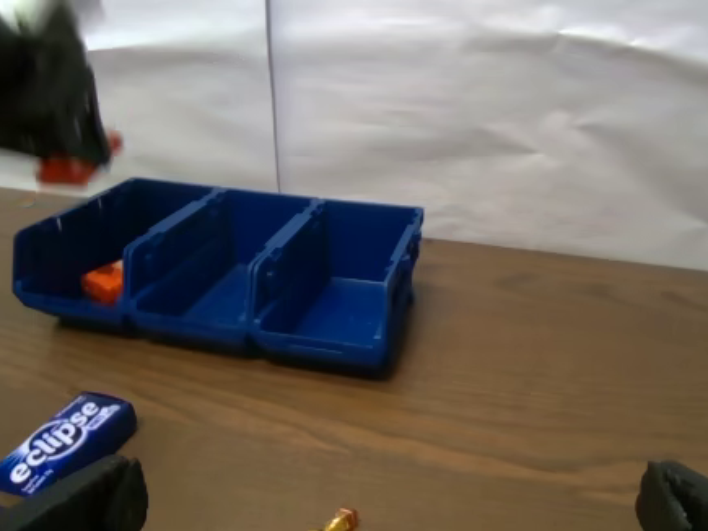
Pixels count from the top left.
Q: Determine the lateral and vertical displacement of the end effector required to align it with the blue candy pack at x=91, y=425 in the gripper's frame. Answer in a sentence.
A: To line the gripper up with the blue candy pack at x=91, y=425 in its own frame, it should move 7.0 in left and 5.3 in down.
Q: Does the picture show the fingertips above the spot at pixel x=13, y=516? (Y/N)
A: Y.
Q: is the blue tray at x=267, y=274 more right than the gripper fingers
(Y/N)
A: N
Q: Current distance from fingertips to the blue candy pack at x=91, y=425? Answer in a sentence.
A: The blue candy pack at x=91, y=425 is located 10.7 in from the end effector's fingertips.
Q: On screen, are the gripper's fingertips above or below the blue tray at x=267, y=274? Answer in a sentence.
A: In the image, the gripper's fingertips are below the blue tray at x=267, y=274.
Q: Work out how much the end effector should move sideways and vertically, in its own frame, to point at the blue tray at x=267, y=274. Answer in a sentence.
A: In the gripper frame, pointing the fingers straight at the blue tray at x=267, y=274 calls for a shift of 3.8 in left and 3.6 in down.
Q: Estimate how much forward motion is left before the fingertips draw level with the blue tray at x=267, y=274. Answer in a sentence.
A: The blue tray at x=267, y=274 lies ahead of the gripper tips, along the gripper axis, by 10.5 in.
